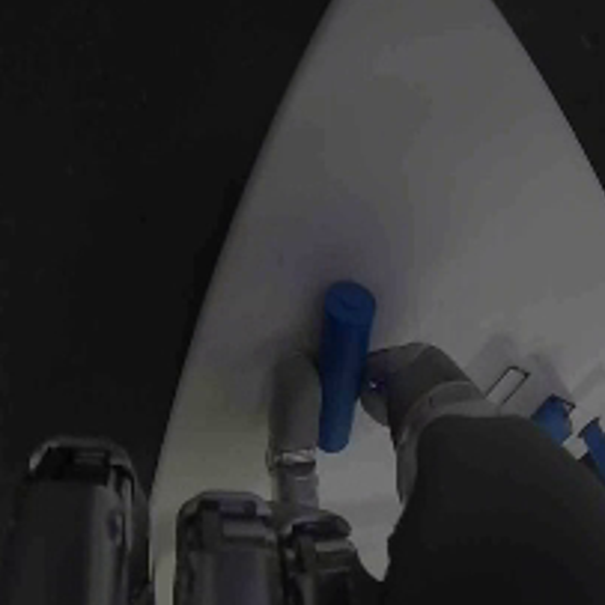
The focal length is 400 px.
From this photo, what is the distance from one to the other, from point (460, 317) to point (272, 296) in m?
0.068

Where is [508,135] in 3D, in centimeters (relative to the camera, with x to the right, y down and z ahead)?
(5.3, -4.0, 10.1)

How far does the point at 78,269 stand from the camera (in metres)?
0.092

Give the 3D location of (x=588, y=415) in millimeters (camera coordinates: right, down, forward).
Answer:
(197, 52, 229)

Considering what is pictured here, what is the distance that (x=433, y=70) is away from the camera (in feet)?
0.288

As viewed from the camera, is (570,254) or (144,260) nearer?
(144,260)

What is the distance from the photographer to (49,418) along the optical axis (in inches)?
4.31

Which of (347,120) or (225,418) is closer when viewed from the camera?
(347,120)

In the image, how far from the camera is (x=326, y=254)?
0.355 ft

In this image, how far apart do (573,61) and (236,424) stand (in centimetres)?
13.7

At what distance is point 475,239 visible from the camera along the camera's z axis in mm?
119

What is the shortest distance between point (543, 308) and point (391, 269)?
0.259 feet

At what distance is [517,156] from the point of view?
4.16 inches

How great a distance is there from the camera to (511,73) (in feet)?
0.301

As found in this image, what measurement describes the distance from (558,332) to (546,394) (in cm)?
4.1

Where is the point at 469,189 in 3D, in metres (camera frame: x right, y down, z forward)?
(0.045, -0.027, 0.108)

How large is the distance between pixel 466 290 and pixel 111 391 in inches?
4.50

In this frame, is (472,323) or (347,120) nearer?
(347,120)

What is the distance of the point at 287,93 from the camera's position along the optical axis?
3.37 inches

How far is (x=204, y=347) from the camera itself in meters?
0.112

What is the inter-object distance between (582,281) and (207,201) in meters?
0.148
